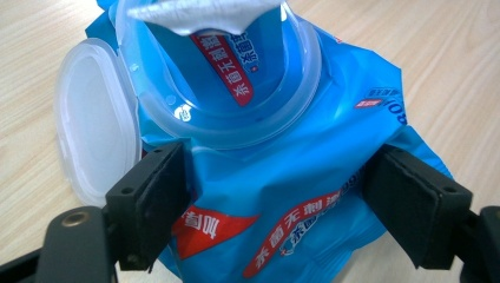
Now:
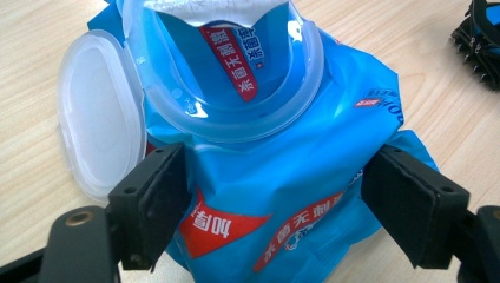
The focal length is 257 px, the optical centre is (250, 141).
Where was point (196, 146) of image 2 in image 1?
moved
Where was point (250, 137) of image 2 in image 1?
moved
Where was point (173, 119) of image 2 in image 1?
moved
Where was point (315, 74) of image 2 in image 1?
moved
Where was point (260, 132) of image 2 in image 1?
moved
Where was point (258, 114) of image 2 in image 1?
moved
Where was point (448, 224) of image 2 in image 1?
on the gripper
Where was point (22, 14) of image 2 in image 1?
out of view
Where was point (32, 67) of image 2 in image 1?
out of view
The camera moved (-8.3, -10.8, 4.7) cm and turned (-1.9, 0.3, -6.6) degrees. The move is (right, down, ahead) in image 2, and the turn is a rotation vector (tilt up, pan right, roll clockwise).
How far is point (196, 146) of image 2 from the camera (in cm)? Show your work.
In image 1: it moved, so can't triangulate
Depth by eye ~ 8.5 cm
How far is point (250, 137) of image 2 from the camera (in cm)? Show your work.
In image 1: it moved, so can't triangulate
Depth by eye ~ 8.4 cm
